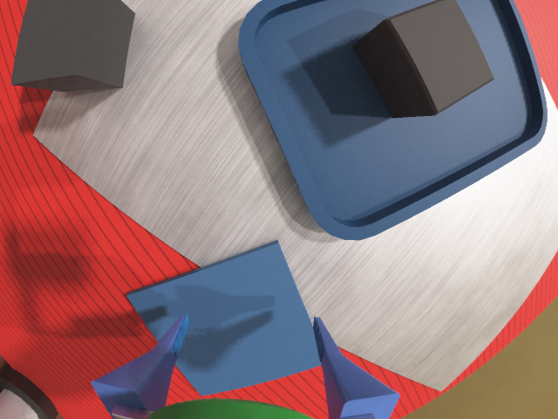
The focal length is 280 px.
Need the closer of the tile at column 234, row 320 and the block at column 73, row 44 to the camera.

the block

If I'm looking through this camera, how far away is the tray at column 356, row 125? (Unit: metres)

0.138 m

Depth of the surface at column 22, row 122 from the viewer? (Unit: metres)

0.124 m

